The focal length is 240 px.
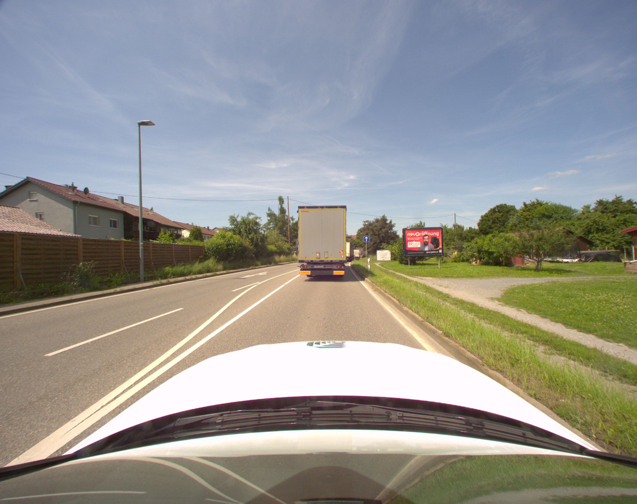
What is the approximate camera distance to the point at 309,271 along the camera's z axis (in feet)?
41.7

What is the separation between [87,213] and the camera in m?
28.1

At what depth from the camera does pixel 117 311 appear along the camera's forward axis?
6.36 m

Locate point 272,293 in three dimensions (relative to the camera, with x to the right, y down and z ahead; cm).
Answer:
(-192, 160, 907)

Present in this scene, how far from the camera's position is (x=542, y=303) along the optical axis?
7.85m

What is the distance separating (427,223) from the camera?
182ft

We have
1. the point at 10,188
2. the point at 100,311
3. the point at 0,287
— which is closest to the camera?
the point at 100,311

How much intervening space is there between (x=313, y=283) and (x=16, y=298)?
32.9ft

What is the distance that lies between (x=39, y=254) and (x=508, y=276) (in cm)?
2543

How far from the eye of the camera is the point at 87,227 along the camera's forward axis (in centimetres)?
2804

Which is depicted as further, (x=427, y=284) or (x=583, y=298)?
(x=427, y=284)

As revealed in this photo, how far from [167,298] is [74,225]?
29.4 m

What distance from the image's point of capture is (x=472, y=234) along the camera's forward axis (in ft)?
197

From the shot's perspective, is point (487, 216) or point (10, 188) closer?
point (10, 188)

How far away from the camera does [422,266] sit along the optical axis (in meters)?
25.2

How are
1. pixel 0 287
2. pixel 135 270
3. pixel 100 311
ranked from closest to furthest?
1. pixel 100 311
2. pixel 0 287
3. pixel 135 270

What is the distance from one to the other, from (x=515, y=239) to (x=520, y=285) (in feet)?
49.1

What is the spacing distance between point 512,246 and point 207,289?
24361 millimetres

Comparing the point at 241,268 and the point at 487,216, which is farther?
the point at 487,216

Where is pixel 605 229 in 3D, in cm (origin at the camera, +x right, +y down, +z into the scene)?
(4072, -293, 3435)

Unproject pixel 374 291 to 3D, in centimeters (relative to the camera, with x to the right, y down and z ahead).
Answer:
(202, 158, 939)

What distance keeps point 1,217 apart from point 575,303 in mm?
36113

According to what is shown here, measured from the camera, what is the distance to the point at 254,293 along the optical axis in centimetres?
900
